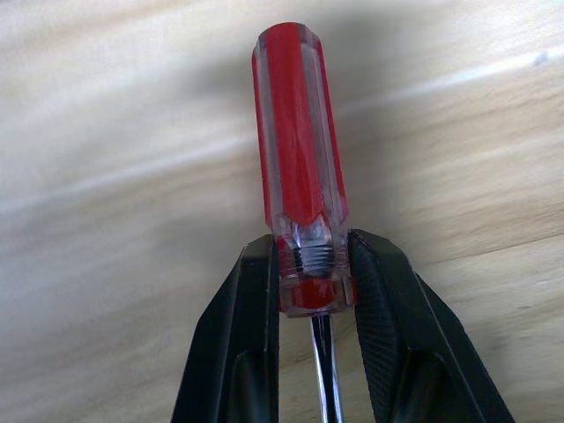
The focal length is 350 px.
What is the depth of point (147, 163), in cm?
12.1
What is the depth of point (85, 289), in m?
0.12
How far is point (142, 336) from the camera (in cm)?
11.1
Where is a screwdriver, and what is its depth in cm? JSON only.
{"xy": [300, 150], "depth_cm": 9.2}
